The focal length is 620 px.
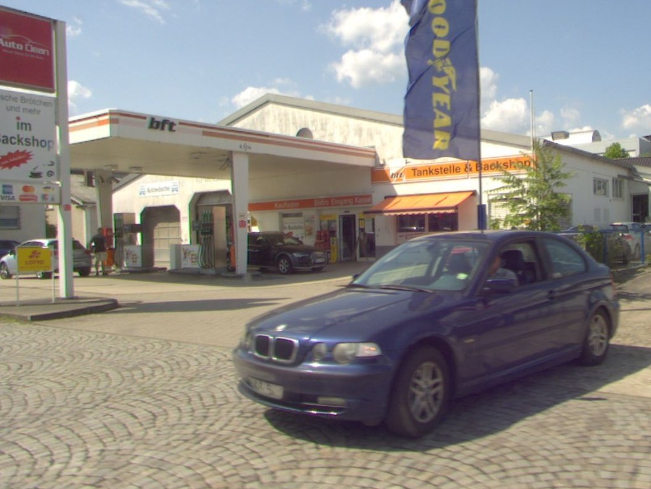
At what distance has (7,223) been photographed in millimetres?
47947

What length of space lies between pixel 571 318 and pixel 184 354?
4591mm

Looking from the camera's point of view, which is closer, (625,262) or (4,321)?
(4,321)

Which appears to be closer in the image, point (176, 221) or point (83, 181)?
point (176, 221)

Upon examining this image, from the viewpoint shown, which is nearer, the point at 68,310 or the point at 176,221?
the point at 68,310

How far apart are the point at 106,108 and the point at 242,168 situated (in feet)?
16.3

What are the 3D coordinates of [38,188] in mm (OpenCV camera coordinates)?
(-6069, -1174, 14756)

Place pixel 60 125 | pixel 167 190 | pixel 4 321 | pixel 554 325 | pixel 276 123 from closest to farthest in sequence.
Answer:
pixel 554 325
pixel 4 321
pixel 60 125
pixel 276 123
pixel 167 190

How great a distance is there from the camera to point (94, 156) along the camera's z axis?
24.5 m

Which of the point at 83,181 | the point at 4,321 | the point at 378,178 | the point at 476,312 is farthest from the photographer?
the point at 83,181

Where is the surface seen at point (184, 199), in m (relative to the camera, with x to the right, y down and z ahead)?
(-7.80, -2.48, 37.47)

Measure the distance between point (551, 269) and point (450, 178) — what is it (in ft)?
65.7

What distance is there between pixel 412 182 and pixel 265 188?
9.32 m

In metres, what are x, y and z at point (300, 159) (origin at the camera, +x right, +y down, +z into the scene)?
(-0.90, -3.24, 24.93)

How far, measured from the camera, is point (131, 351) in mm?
8282

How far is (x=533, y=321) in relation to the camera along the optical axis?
5100mm

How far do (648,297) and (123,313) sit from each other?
10.6m

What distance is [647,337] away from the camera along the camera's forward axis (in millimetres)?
7725

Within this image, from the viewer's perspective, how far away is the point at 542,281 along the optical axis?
5494mm

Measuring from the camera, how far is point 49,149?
49.3ft

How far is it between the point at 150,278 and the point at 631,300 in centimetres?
1639

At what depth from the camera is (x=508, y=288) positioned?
476 cm

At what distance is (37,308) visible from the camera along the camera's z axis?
42.0 ft
